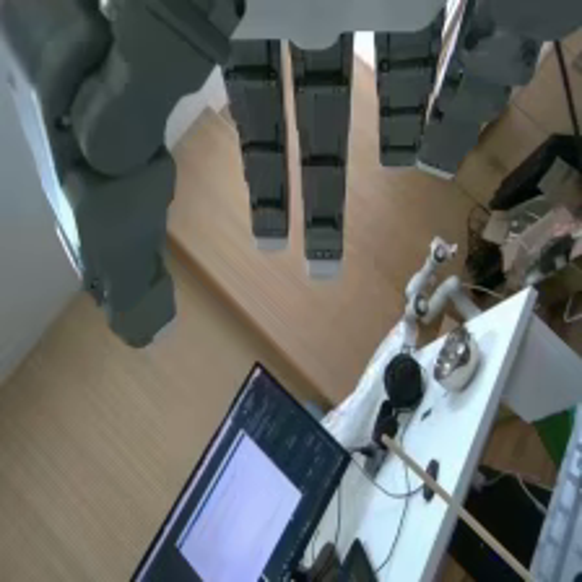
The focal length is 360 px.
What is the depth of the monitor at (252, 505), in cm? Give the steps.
True span ≈ 32.9 cm
Endpoints: (193, 471), (308, 537)
Apparent span = √((308 − 193)² + (537 − 471)²) = 133 px
Distance from the camera = focal length × true span / apparent span = 360 × 32.9 / 133 = 89.1 cm
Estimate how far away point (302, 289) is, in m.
2.723
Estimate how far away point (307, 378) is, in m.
2.571
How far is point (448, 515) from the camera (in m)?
0.601
